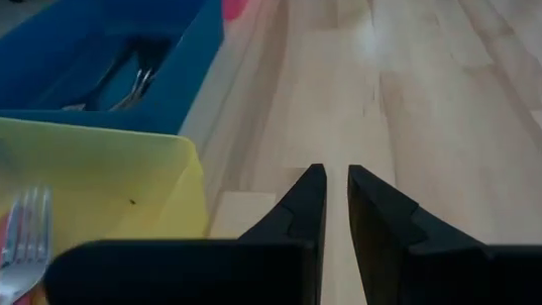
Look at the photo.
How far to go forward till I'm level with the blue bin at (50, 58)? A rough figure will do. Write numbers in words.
twenty-seven centimetres

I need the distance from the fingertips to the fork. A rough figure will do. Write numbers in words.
twenty-two centimetres

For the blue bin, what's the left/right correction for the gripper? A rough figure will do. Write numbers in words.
thirty-one centimetres left

